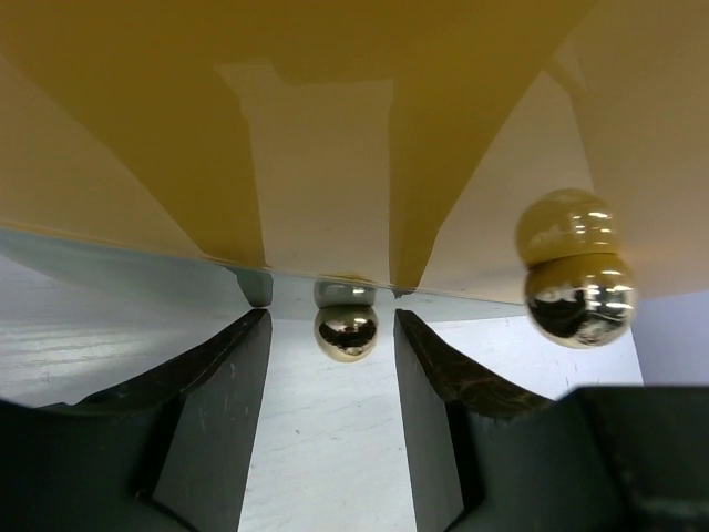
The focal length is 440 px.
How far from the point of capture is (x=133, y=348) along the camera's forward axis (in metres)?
0.16

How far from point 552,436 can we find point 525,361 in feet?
1.03

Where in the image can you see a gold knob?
(346, 331)

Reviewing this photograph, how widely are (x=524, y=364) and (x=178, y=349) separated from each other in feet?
0.85

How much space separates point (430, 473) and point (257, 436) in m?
0.12

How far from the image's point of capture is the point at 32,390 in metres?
0.14

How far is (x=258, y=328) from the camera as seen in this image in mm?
131

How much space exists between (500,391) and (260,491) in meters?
0.14

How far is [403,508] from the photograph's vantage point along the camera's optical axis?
22.5 centimetres

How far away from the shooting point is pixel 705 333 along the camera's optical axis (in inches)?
19.80

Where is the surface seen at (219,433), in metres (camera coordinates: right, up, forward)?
(-0.027, -0.036, 0.094)

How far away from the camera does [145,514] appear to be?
2.64 inches

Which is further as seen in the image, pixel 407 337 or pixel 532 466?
pixel 407 337

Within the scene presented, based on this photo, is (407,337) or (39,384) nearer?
(407,337)

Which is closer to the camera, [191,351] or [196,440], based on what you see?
[196,440]

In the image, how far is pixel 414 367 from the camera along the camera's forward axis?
0.10m

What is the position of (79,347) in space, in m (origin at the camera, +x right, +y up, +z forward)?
(-0.092, -0.026, 0.148)

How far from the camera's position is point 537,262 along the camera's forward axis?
10.3 centimetres
